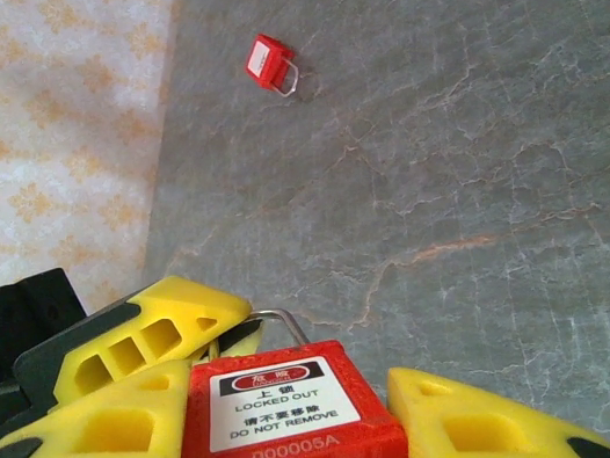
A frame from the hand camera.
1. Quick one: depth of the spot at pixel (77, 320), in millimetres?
192 millimetres
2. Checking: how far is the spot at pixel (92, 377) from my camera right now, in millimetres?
145 millimetres
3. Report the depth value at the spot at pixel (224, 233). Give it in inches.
18.9 inches
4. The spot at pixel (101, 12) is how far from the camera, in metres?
0.686 metres
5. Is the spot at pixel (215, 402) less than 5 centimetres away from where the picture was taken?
no
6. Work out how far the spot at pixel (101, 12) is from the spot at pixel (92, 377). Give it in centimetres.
70.8 centimetres
